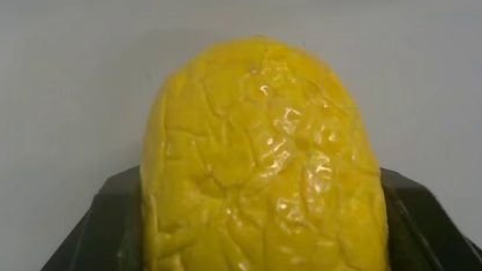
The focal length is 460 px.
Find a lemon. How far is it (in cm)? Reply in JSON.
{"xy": [268, 269], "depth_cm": 6.2}
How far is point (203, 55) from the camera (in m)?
0.08
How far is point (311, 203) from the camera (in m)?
0.07
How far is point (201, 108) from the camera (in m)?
0.07
